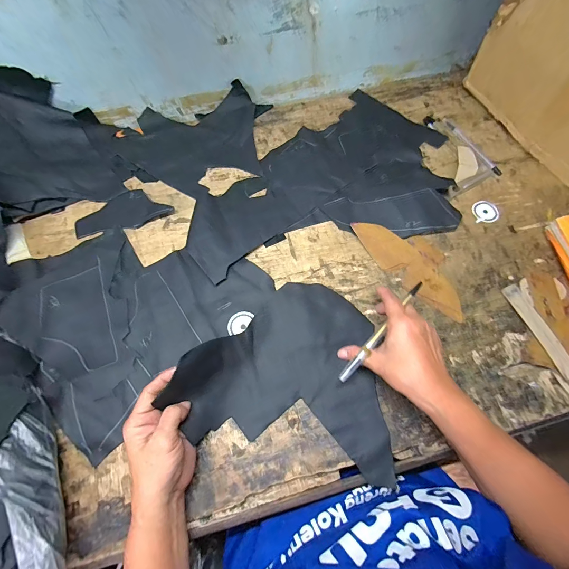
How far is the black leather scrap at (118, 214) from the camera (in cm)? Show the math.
Edges: (77, 238), (160, 203)
Actual span across the view ~ 14.1 cm
Apparent span = sqrt((160 - 77)**2 + (238 - 203)**2) = 90 px
Focal length ~ 300 px
Depth = focal length * actual span / apparent span = 300 * 14.1 / 90 = 47.0 cm
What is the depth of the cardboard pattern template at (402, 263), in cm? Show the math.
Edges: (351, 225), (461, 306)
Actual span across the view ~ 19.6 cm
Apparent span = sqrt((461 - 351)**2 + (306 - 225)**2) = 137 px
Depth = focal length * actual span / apparent span = 300 * 19.6 / 137 = 42.9 cm
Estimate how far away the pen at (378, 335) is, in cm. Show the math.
Edges: (422, 284), (340, 381)
Actual span across the view ~ 14.6 cm
Apparent span = sqrt((422 - 340)**2 + (381 - 284)**2) = 127 px
Depth = focal length * actual span / apparent span = 300 * 14.6 / 127 = 34.5 cm
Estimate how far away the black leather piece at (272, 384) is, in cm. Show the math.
Edges: (153, 405), (380, 405)
Actual span across the view ~ 26.4 cm
Apparent span = 380 - 153 = 227 px
Depth = focal length * actual span / apparent span = 300 * 26.4 / 227 = 34.9 cm
